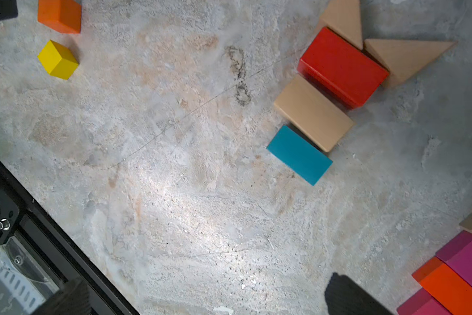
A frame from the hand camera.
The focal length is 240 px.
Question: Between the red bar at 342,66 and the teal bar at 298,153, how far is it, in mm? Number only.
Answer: 72

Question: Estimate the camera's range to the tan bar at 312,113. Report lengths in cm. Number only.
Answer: 20

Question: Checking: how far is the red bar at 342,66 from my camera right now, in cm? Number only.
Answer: 19

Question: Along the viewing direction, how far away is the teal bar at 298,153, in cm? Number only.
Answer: 21

